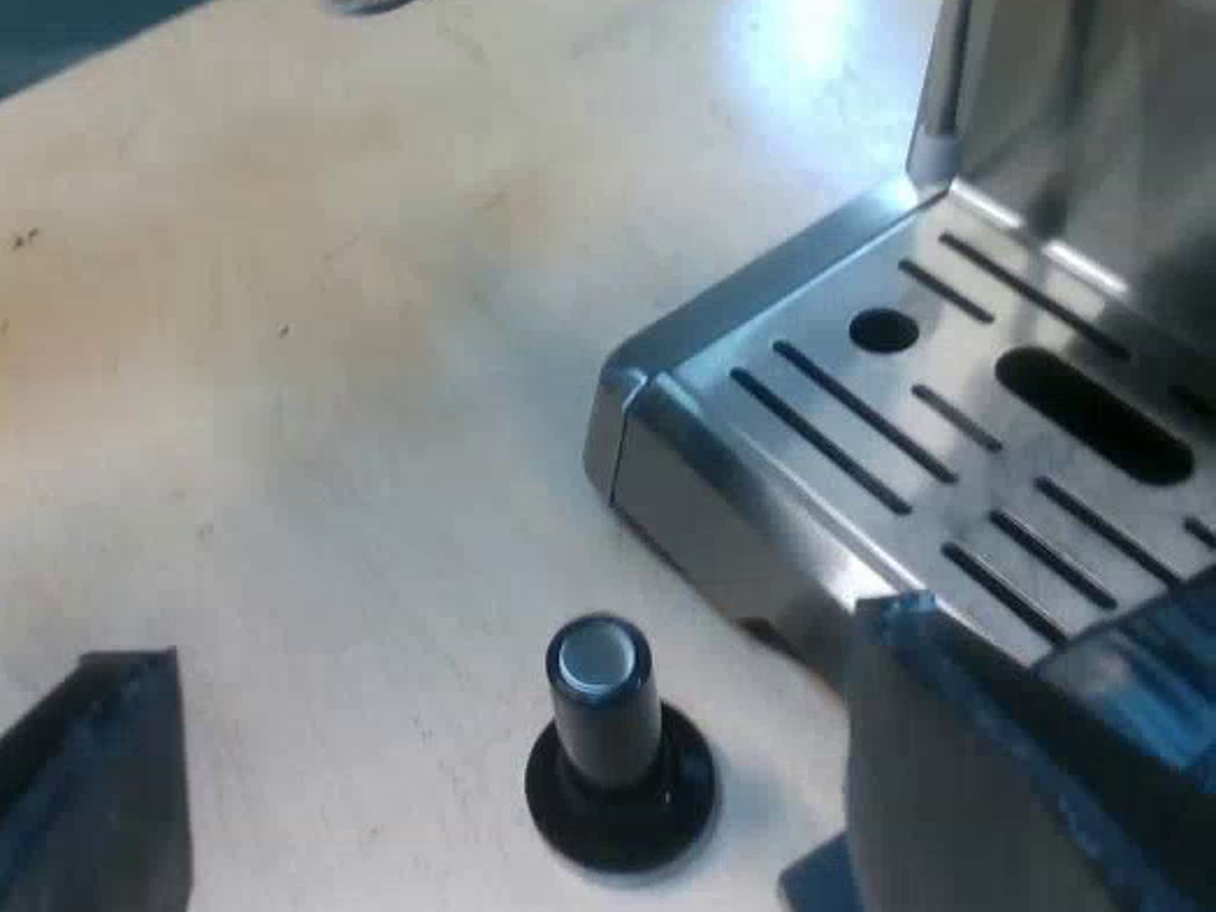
teleop here, will the black-knobbed tamper at pixel 613,746 fit between the pads at 9 cm open? Return JSON.
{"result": true}
What's the distance to the pale wooden counter at pixel 196,342 from the camera position (cm)? Return JSON.
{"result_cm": 52.7}
Compute the depth of the black-knobbed tamper at pixel 613,746 in camera coordinates. I need it in cm. Return JSON.
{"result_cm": 34.0}
